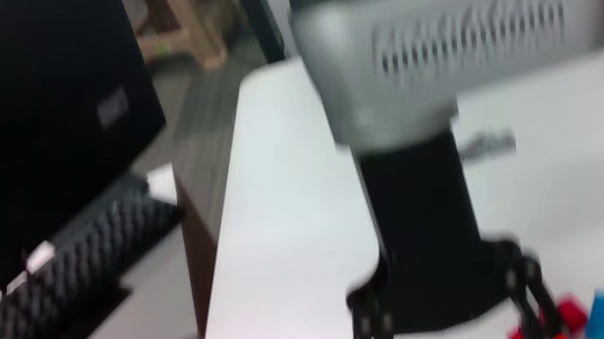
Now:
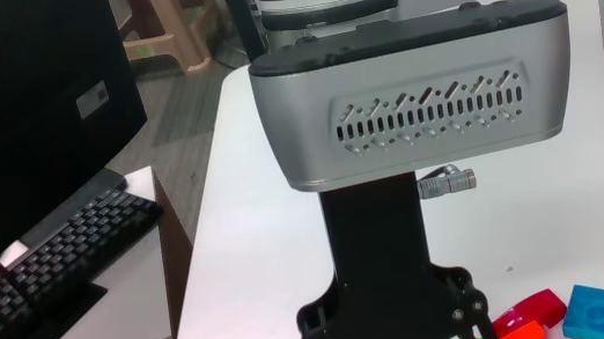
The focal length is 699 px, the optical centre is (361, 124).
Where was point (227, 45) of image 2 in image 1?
[243, 40]
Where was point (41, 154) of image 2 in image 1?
[65, 159]
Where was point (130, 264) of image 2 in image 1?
[154, 265]
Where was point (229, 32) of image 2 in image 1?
[245, 27]
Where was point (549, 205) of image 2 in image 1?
[568, 211]
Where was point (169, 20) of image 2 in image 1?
[184, 15]
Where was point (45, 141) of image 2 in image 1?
[69, 147]
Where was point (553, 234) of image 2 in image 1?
[573, 240]
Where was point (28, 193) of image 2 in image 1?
[54, 198]
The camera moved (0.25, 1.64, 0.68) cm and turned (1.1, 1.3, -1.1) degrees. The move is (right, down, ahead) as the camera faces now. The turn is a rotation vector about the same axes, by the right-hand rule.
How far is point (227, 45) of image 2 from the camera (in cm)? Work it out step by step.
Match in image 1: (243, 40)
Lens distortion: small
With the camera's turn undone = (243, 40) rotated by (-1.1, -1.3, 1.1) degrees = (228, 51)
Parallax in y = 51 - 45 = 6 px, too small to triangulate
Depth ≈ 263.6 cm
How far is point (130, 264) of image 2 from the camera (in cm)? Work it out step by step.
Match in image 1: (154, 265)
Lens distortion: small
With the camera's turn undone = (154, 265) rotated by (-1.1, -1.3, 1.1) degrees = (133, 276)
Parallax in y = 276 - 264 = 12 px
Pixels from centre = 276 - 124 = 152 px
Depth = (focal length * move down - pixels from centre * move ahead) / parallax = (699 * 1.64 - 152 * 0.68) / 12 = (1146.36 - 103.36) / 12 = 1043 / 12 = 86.9 cm
